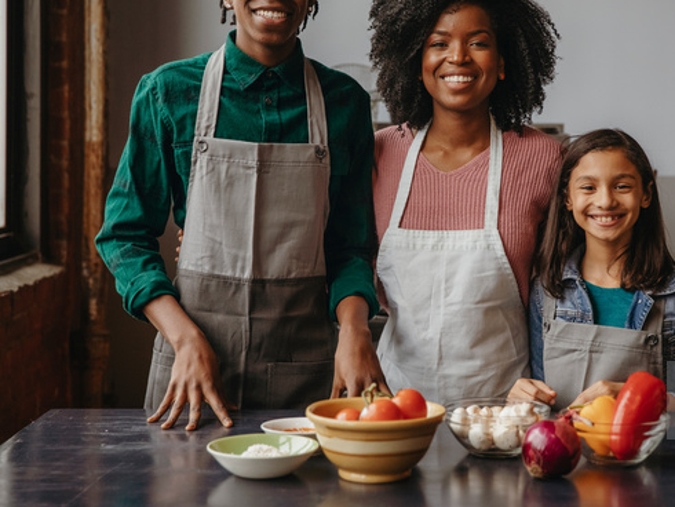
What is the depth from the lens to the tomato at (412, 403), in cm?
117.0
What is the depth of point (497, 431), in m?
1.229
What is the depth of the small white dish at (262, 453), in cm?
116.6
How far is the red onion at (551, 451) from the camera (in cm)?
114.1
